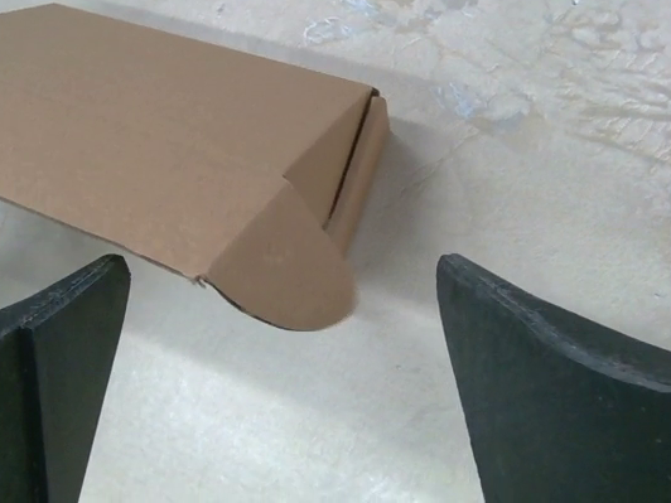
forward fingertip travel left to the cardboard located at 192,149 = 31 mm
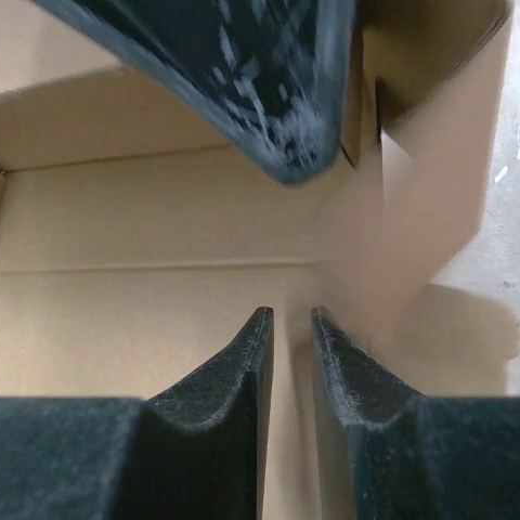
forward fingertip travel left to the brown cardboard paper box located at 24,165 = 94 mm
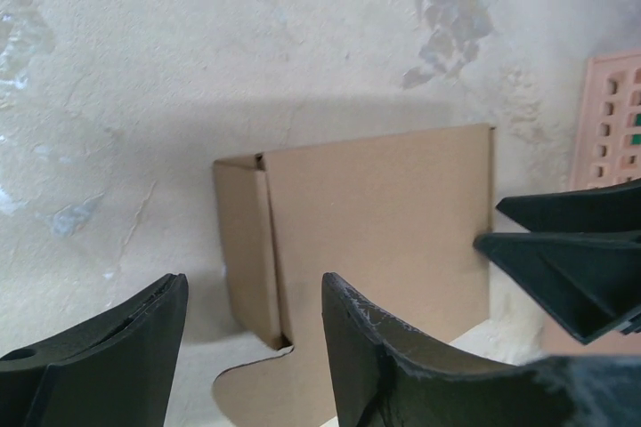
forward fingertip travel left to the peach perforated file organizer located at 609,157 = 218 mm
